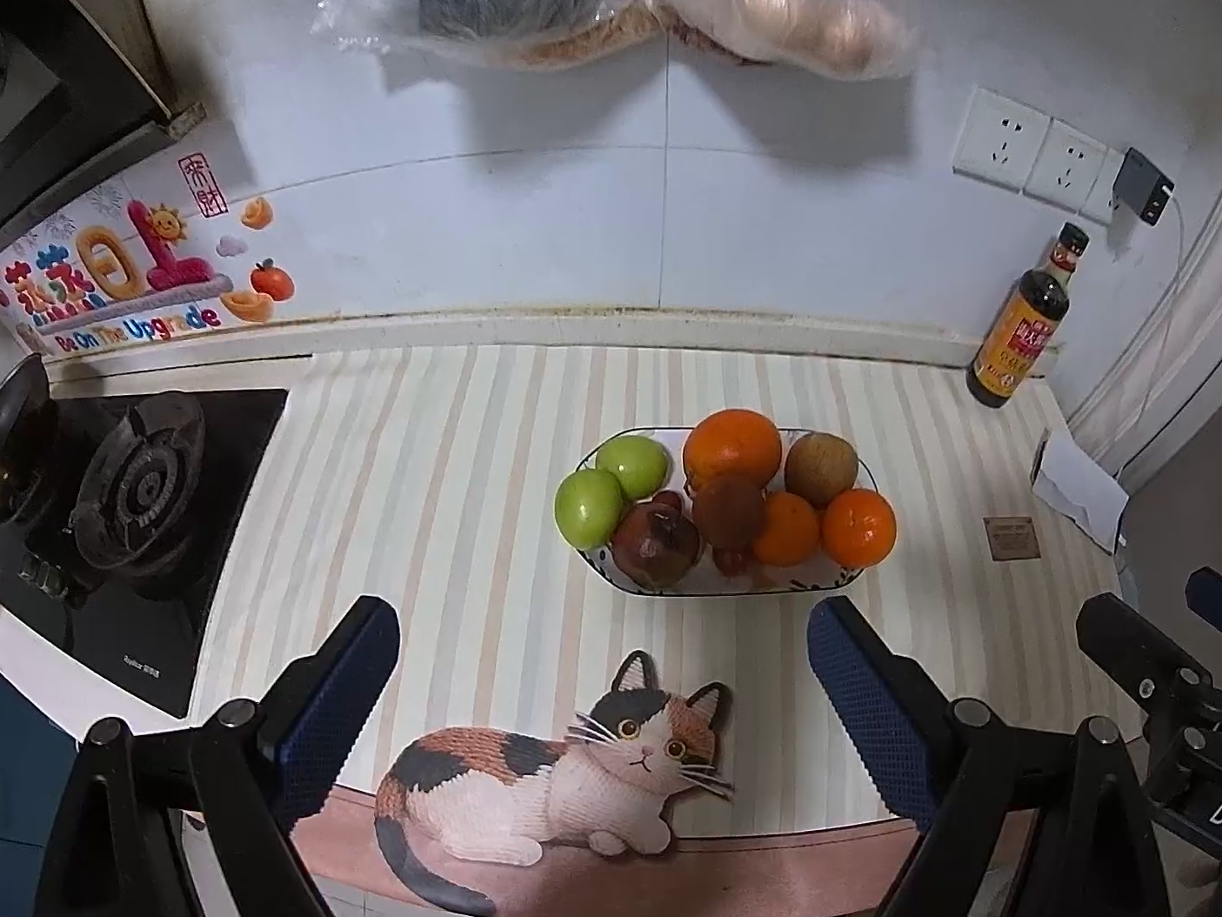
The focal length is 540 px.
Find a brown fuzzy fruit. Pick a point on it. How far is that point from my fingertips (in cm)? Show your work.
Where the fingertips would meet: at (600, 587), depth ≈ 13.1 cm
Brown fuzzy fruit: at (729, 507), depth ≈ 37.8 cm
Forward = object depth − fingertip depth = 37.8 − 13.1 = 24.7 cm
Right of the fingertips ≈ 9.3 cm
Down from the fingertips ≈ 0.8 cm
Total distance = √(forward² + right² + down²) = √(24.7² + 9.3² + 0.8²) = 26.4 cm
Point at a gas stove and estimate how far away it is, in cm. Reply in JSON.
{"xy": [183, 456], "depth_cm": 49.1}
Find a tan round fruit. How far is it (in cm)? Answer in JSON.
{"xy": [821, 464], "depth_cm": 41.6}
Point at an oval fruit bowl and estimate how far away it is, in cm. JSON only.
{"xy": [821, 573], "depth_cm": 40.8}
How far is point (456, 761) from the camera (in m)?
0.355
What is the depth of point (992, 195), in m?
0.369
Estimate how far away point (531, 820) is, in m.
0.329
